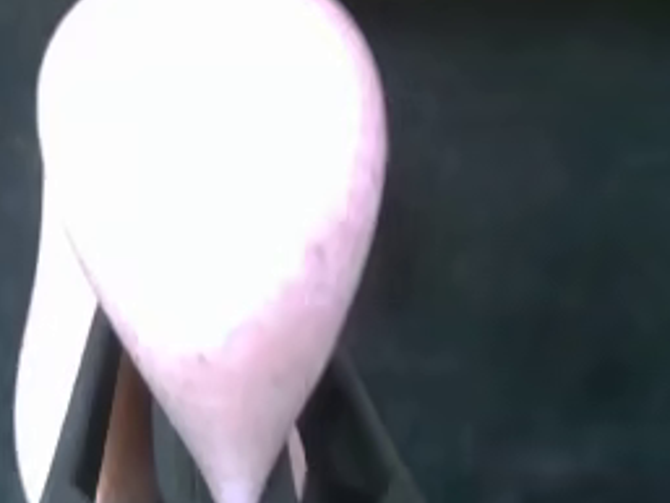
Operator: By what amount is pixel 535,308 deeper than pixel 204,147?
Robot: Approximately 7.5cm.
Operator: Is pixel 335,69 further away from the camera than pixel 71,282?
Robot: No.
Operator: Pixel 580,230 and the pale ball seen at 207,225: which is further from the camera?
Robot: Pixel 580,230.
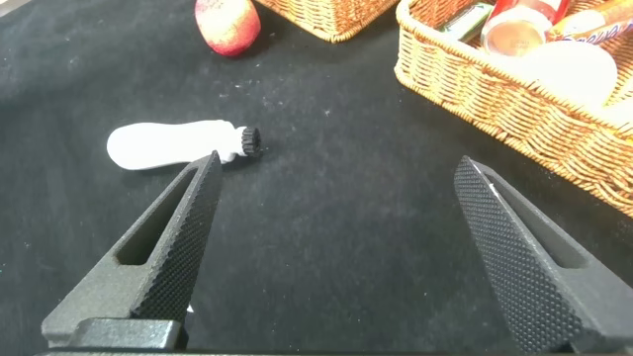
Operator: By what amount is the bottle seen at 174,145 deeper than pixel 533,185?
Robot: Approximately 5.5cm.
Operator: Is pixel 540,92 further away from the camera than pixel 520,227?
Robot: Yes.
Operator: Pixel 106,312 and pixel 382,52: which is further from the camera?
Robot: Pixel 382,52.
